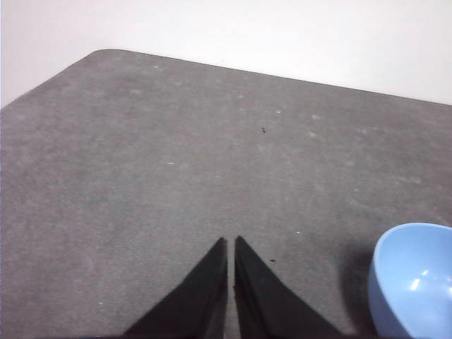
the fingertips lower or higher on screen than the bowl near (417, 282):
higher
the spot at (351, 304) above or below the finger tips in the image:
below
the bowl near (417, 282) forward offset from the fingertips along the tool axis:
10.8 cm
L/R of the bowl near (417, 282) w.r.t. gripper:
right
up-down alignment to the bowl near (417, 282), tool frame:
10.7 cm down
